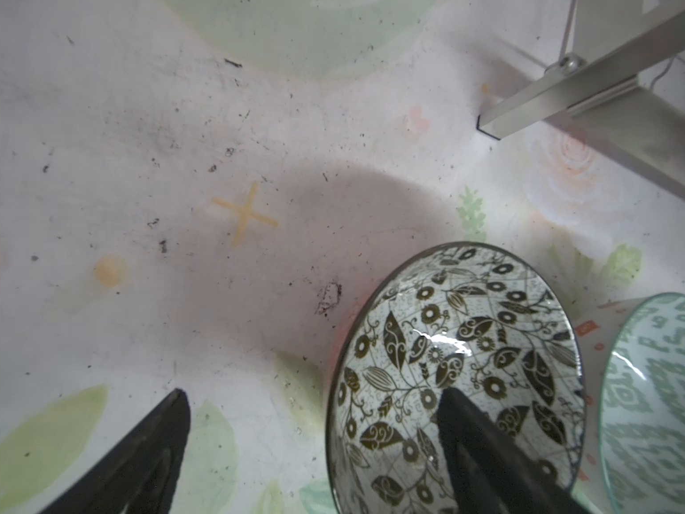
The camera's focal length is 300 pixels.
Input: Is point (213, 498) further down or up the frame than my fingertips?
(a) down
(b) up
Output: (a) down
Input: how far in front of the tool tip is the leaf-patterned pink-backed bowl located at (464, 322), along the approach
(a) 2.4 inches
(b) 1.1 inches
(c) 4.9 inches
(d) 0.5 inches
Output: (a) 2.4 inches
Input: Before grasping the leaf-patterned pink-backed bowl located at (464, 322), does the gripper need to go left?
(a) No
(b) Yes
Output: (a) No
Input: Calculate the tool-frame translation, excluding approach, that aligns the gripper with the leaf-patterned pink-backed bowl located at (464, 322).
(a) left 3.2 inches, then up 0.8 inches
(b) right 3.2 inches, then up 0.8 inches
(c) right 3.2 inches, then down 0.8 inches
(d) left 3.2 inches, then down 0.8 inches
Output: (c) right 3.2 inches, then down 0.8 inches
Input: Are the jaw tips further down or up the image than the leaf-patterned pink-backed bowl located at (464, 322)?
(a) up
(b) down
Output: (b) down
